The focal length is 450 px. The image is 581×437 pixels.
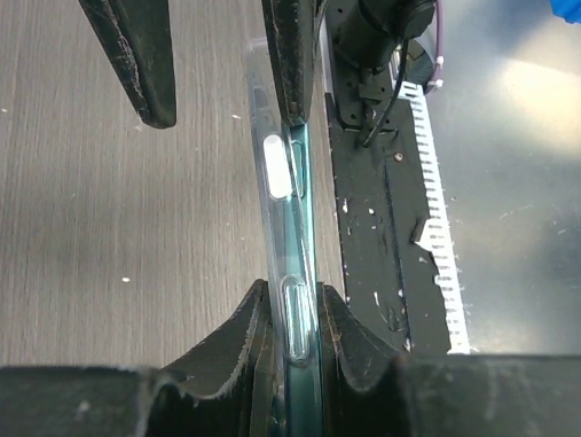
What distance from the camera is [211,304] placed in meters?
0.372

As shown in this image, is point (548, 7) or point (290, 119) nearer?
point (290, 119)

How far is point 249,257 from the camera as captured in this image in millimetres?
396

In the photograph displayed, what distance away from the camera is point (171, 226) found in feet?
1.262

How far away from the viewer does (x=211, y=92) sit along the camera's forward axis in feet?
1.451

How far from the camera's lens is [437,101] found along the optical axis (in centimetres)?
53.2

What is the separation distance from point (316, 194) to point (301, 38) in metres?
0.333

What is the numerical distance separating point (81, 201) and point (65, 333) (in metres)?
0.105

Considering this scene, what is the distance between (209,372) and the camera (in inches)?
3.01

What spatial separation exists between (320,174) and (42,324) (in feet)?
0.885

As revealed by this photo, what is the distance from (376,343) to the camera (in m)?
0.092

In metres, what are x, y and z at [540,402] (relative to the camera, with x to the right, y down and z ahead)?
(0.018, 0.013, 0.031)

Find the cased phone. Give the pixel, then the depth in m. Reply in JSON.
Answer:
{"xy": [296, 338], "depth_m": 0.102}

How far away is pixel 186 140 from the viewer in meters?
0.417

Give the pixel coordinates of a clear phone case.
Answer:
(279, 178)

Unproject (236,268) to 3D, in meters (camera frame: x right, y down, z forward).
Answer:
(-0.046, 0.044, 0.389)

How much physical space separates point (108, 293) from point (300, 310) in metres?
0.287

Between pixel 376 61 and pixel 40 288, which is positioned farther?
pixel 376 61

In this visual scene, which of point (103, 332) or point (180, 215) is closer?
point (103, 332)
